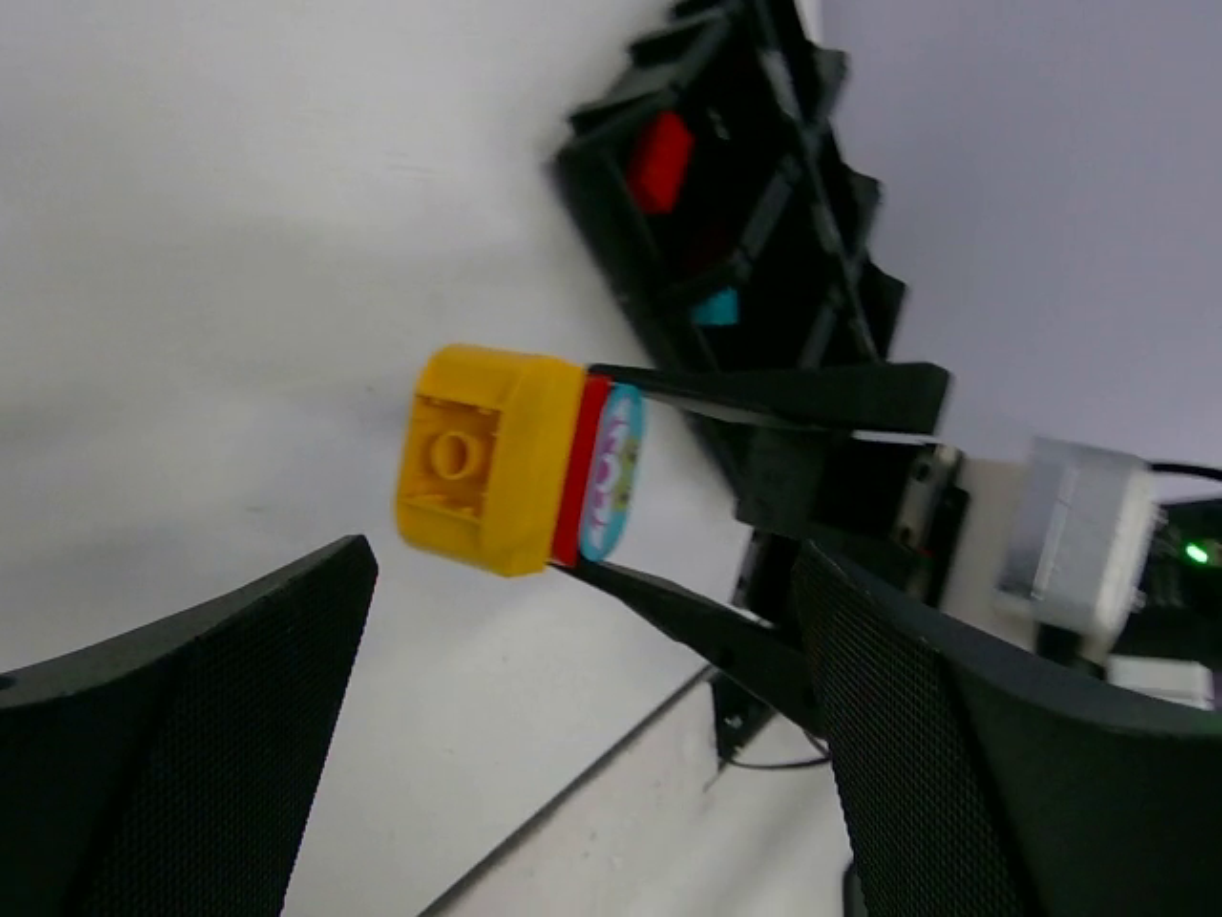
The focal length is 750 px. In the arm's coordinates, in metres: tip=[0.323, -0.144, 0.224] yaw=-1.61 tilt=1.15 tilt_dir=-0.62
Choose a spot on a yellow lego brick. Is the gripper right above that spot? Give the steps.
Yellow lego brick: pixel (493, 411)
Spot straight below the gripper: (160, 499)
Offset right in the picture ≈ 0.021 m
Offset up in the picture ≈ 0.030 m
Picture right, in the arm's axes = (cos(yaw), sin(yaw)) = (cos(-1.61), sin(-1.61)) = (-0.039, -0.999)
Picture up, in the arm's axes = (-sin(yaw), cos(yaw)) = (0.999, -0.039)
Move = offset right * picture right + offset up * picture up = 0.021 * (-0.039, -0.999) + 0.030 * (0.999, -0.039) = (0.029, -0.022) m
Target = tip + move = (0.323, -0.144) + (0.029, -0.022) = (0.352, -0.166) m
Length of the move = sqrt(0.029^2 + (-0.022)^2) = 0.036 m
Lined up (within 0.02 m)? 0.036 >= 0.02, so no
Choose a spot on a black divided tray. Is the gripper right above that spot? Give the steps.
Black divided tray: pixel (770, 220)
Spot straight below the gripper: (160, 499)
Offset right in the picture ≈ 0.359 m
Offset up in the picture ≈ 0.180 m
Picture right, in the arm's axes = (cos(yaw), sin(yaw)) = (cos(-1.61), sin(-1.61)) = (-0.039, -0.999)
Picture up, in the arm's axes = (-sin(yaw), cos(yaw)) = (0.999, -0.039)
Move = offset right * picture right + offset up * picture up = 0.359 * (-0.039, -0.999) + 0.180 * (0.999, -0.039) = (0.166, -0.366) m
Target = tip + move = (0.323, -0.144) + (0.166, -0.366) = (0.489, -0.510) m
Length of the move = sqrt(0.166^2 + (-0.366)^2) = 0.402 m
Lined up (within 0.02 m)? 0.402 >= 0.02, so no
